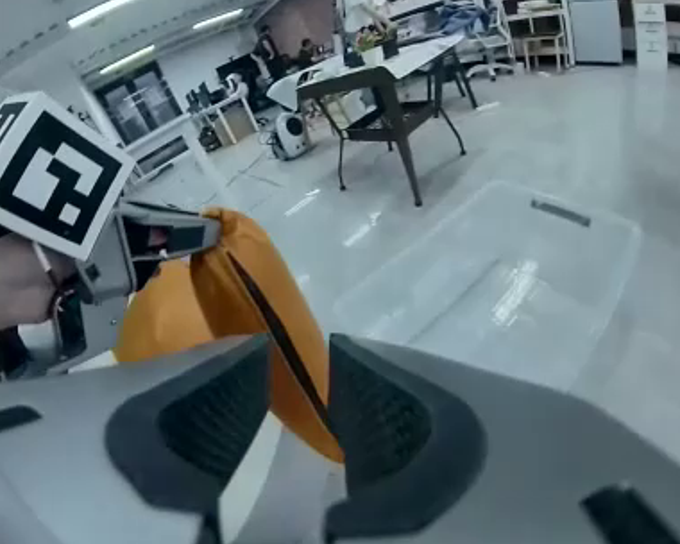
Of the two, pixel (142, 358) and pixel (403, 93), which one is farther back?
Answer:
Pixel (403, 93).
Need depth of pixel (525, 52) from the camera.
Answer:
2.04 meters.
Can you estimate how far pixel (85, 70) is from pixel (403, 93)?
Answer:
5.85 meters.
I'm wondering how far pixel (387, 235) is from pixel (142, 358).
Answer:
1.02 meters.
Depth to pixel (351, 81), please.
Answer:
0.93 meters.
